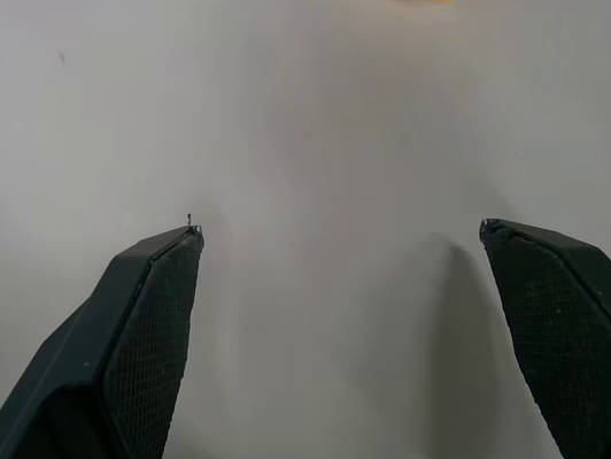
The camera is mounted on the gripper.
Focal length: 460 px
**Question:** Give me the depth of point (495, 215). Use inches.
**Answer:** around 4.4in

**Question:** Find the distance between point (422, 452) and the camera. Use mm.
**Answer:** around 87mm

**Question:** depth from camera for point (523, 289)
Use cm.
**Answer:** around 8.4cm

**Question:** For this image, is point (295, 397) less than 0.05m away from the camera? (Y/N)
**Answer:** N

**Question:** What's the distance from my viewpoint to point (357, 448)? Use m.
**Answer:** around 0.088m

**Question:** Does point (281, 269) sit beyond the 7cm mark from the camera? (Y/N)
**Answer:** Y

